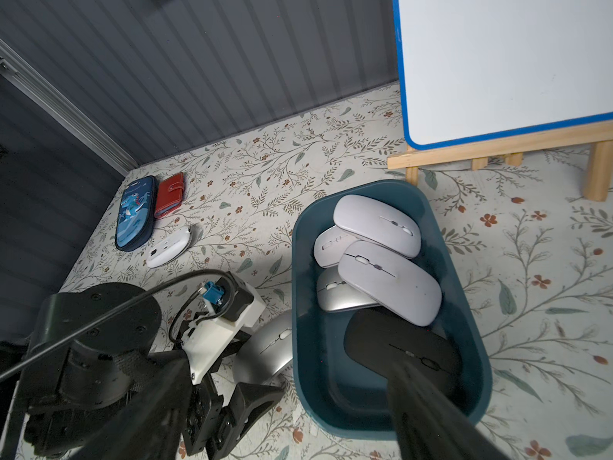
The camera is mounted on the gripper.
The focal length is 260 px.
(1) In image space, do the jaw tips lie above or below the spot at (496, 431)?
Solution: In the camera image, the jaw tips are above the spot at (496, 431).
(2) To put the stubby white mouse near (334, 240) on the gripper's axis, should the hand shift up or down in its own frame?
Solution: In the gripper's frame, pointing straight at the stubby white mouse near (334, 240) requires the gripper to move down.
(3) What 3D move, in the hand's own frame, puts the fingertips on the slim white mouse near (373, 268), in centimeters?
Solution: In the end effector's own frame, reaching the slim white mouse near (373, 268) takes a move of 9.1cm right, 8.1cm down and 18.2cm forward.
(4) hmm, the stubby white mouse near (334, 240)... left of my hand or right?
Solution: Looks like right.
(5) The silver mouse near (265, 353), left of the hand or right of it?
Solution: The silver mouse near (265, 353)? left.
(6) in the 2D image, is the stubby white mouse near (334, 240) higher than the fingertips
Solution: Yes.
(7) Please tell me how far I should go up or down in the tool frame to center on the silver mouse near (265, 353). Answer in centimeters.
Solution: For the arm to point straight at the silver mouse near (265, 353), its up/down shift in the gripper's frame is 17.0cm down.
